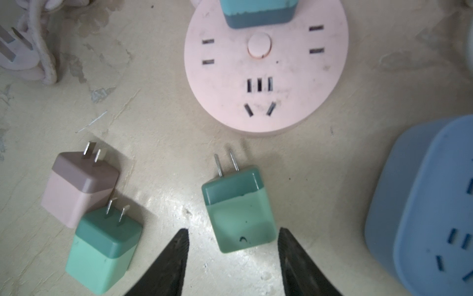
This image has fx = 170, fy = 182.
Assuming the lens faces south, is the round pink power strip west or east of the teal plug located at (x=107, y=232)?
West.

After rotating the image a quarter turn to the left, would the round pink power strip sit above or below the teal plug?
Above.

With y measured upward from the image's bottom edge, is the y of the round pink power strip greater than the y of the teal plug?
Yes.

